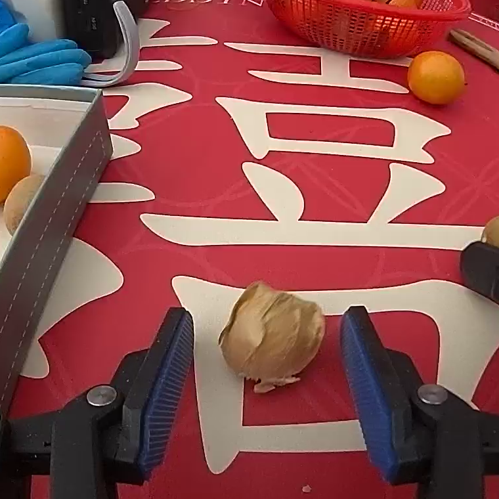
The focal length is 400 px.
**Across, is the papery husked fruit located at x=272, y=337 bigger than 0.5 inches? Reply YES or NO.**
YES

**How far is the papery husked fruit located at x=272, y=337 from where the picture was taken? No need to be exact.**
4 inches

